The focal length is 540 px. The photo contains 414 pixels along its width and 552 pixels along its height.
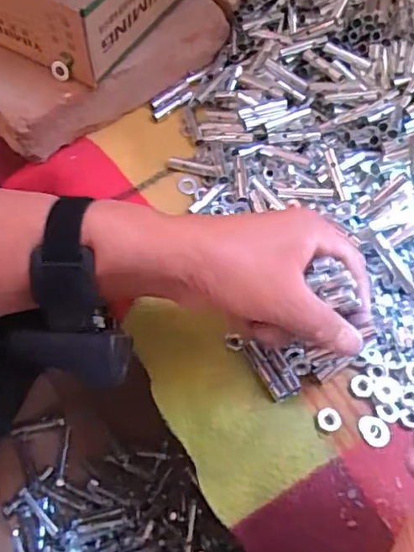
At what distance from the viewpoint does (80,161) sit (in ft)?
1.48

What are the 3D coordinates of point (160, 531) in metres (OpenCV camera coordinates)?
(-0.042, 0.228, 0.519)

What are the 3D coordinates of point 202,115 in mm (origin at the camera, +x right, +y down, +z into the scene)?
(-4, -149, 487)

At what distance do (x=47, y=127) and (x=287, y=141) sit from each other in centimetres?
20.1

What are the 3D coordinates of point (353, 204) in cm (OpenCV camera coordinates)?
(10.9, -5.5, 40.8)

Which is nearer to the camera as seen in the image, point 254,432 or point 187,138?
point 254,432

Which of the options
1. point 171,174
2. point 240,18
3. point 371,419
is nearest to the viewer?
point 371,419

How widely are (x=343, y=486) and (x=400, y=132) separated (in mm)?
268

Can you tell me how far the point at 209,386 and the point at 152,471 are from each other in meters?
0.24

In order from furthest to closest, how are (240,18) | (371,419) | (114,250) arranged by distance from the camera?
1. (240,18)
2. (371,419)
3. (114,250)

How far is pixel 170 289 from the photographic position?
0.31 m

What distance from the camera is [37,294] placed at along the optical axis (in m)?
0.31

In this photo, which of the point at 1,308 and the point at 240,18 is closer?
the point at 1,308

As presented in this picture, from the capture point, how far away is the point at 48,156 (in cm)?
45.7

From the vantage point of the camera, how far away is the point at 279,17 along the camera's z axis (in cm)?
49.8

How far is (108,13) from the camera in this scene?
0.39 meters

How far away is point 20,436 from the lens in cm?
58.9

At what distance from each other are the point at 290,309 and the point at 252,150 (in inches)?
8.07

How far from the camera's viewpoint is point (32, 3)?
0.39 meters

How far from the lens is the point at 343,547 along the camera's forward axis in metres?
0.32

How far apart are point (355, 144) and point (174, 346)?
0.738 feet

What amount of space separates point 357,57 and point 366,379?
286 millimetres
